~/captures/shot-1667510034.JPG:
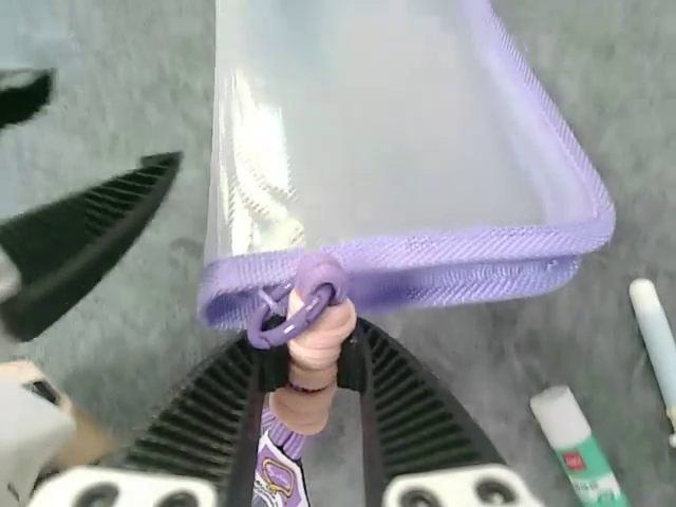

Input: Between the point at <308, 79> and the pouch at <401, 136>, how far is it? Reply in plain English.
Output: I get 61mm.
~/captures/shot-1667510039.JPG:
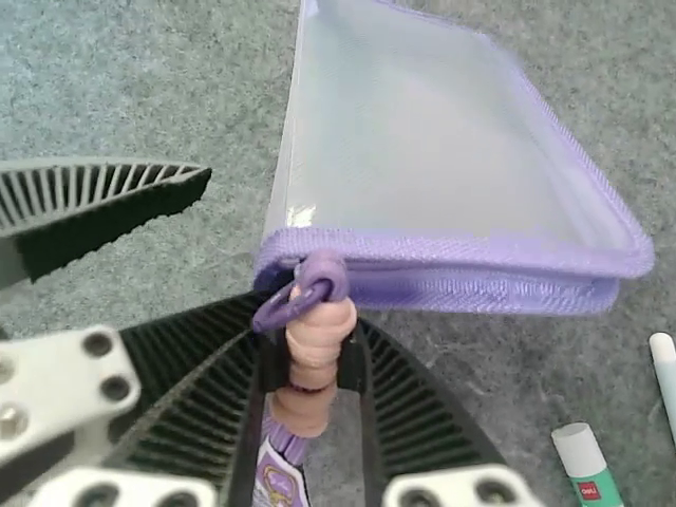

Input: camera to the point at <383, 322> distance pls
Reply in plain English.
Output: Looks like 276mm.
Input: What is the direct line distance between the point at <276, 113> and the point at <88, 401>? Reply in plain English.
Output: Somewhere around 243mm.
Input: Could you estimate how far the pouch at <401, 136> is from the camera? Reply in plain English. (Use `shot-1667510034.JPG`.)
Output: Around 262mm.
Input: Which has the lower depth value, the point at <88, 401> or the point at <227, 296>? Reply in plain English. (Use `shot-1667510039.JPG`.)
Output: Looks like the point at <88, 401>.
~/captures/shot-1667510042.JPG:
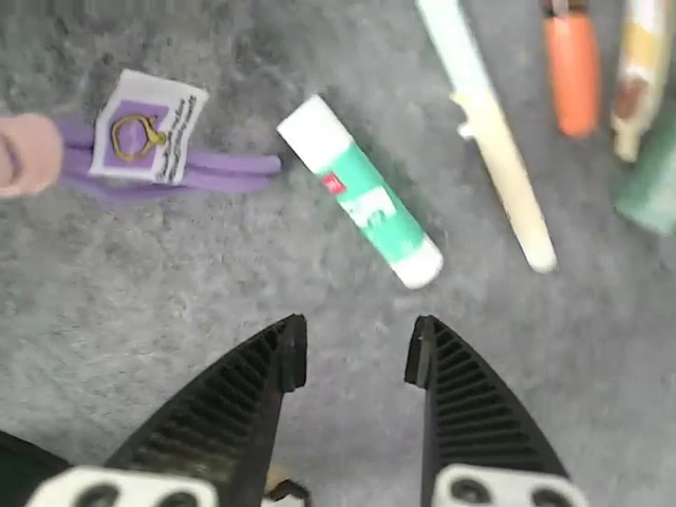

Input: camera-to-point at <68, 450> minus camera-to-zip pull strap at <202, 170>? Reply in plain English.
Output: Just about 74mm.
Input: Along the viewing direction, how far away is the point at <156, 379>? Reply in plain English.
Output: 233mm or so.
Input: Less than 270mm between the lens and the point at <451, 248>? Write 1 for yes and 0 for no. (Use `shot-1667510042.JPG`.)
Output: 1
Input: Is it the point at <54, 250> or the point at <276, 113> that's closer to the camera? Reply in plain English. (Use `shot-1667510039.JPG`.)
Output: The point at <54, 250> sits closer.
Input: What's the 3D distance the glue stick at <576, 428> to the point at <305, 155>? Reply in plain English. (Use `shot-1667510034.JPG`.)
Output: roughly 191mm
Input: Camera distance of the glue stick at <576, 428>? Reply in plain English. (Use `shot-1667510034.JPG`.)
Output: Somewhere near 223mm.
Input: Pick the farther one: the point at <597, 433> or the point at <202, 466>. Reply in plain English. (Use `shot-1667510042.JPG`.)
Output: The point at <597, 433>, it's more distant.
